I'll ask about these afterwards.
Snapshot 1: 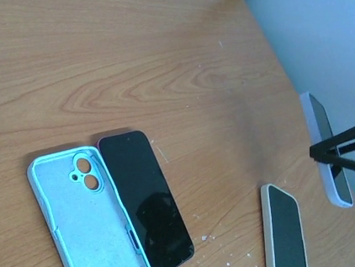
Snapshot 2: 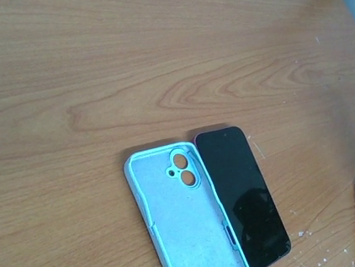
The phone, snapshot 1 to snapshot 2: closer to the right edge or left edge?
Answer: right edge
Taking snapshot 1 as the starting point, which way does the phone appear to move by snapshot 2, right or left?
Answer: right
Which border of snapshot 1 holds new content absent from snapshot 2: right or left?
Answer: right
